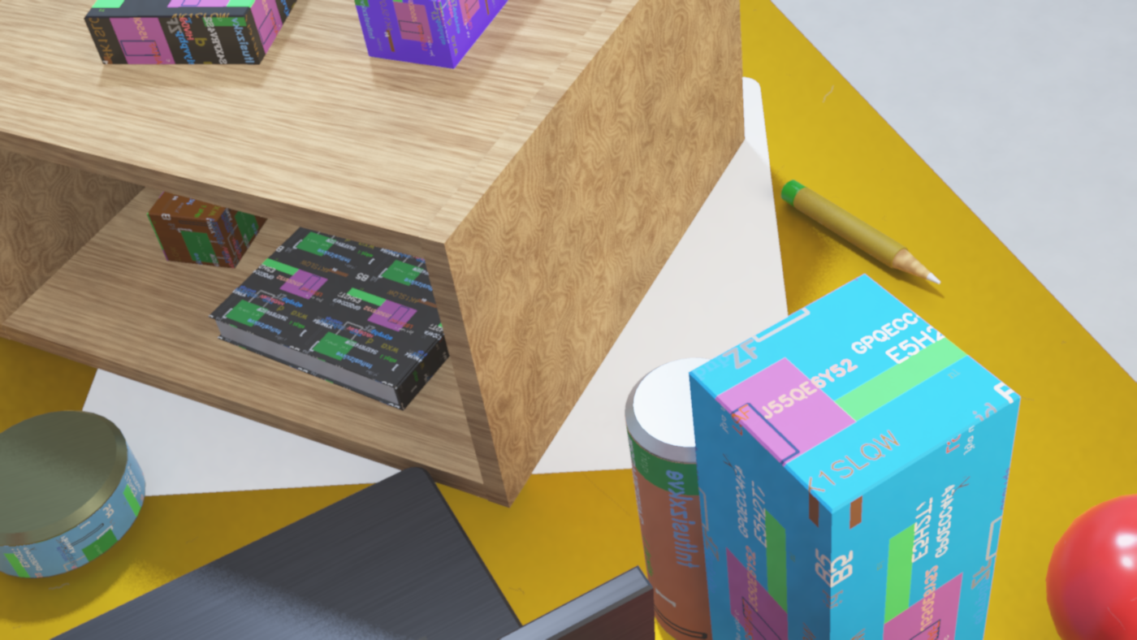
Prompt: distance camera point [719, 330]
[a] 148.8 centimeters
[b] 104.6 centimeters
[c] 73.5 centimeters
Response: [c] 73.5 centimeters

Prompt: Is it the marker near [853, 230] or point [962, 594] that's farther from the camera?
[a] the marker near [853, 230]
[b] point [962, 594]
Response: [a] the marker near [853, 230]

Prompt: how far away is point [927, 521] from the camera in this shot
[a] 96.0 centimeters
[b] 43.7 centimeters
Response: [b] 43.7 centimeters

